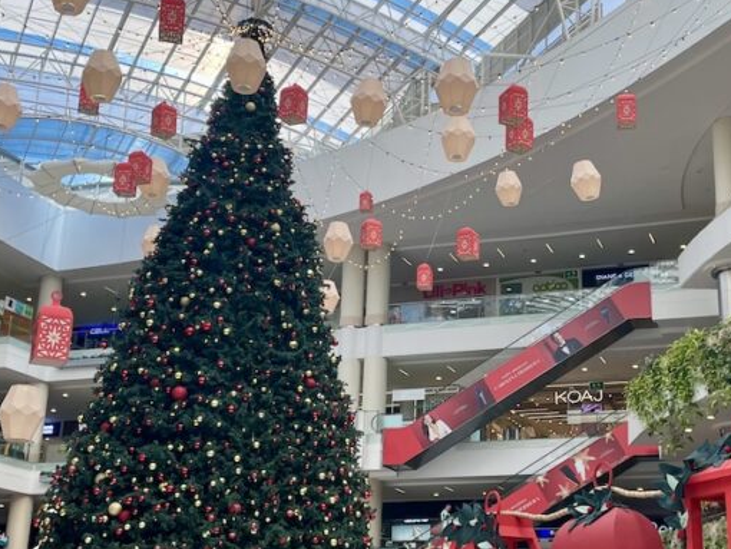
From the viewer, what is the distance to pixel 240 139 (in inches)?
455

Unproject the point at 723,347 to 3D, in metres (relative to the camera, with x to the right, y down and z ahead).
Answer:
(6.48, 1.32, 19.70)

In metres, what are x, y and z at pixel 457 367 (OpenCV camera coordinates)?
(2.84, 2.86, 33.85)

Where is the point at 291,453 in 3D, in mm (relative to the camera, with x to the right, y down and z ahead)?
(-671, 1650, 10273)

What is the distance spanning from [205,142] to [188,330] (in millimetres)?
2155

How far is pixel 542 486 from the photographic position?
23209 mm

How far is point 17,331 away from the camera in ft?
111

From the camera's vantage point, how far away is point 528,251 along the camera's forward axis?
115 ft

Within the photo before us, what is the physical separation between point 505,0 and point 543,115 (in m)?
6.67

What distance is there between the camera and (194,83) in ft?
123

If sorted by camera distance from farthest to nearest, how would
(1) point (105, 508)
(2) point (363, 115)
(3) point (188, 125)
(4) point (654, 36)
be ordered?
(3) point (188, 125), (4) point (654, 36), (2) point (363, 115), (1) point (105, 508)

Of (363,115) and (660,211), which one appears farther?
(660,211)

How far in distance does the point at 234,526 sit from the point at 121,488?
1040 millimetres

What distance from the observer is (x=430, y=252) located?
116 feet

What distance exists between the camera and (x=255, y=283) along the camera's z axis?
10.9m

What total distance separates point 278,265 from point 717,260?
1479 cm

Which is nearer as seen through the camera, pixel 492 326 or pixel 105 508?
pixel 105 508

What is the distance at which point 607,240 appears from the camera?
110 feet

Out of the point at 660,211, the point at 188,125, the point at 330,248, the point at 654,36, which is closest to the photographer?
the point at 330,248

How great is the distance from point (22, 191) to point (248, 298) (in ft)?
87.1

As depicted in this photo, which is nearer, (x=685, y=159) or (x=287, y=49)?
(x=685, y=159)

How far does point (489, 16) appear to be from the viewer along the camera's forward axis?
31.1 m

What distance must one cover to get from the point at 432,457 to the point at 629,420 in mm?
6948
